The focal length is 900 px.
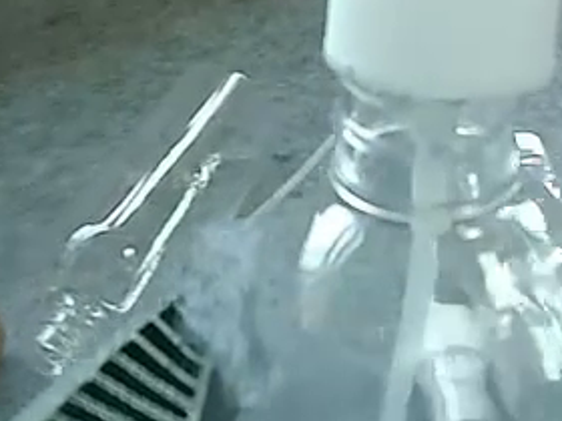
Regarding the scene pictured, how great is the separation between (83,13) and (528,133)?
210 millimetres

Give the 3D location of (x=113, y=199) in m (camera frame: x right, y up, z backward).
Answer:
(-0.058, 0.004, -0.315)

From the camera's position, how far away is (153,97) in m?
0.36

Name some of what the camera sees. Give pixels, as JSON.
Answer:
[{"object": "capped bottle", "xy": [452, 237]}]

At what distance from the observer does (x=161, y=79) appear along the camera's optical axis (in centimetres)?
36.5

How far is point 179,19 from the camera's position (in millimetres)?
397

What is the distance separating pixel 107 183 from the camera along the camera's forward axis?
1.055ft

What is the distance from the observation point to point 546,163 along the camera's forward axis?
296mm

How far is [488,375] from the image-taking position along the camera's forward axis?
4.10 inches

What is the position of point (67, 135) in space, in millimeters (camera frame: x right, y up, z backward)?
(-81, 29, -344)

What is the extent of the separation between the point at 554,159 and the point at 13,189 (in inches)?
7.46

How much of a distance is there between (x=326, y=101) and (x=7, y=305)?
0.14 meters

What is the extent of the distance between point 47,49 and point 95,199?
0.346 feet

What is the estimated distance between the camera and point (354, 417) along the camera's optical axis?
11.3cm

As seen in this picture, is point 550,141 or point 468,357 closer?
point 468,357

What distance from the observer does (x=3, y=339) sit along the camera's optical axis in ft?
0.89
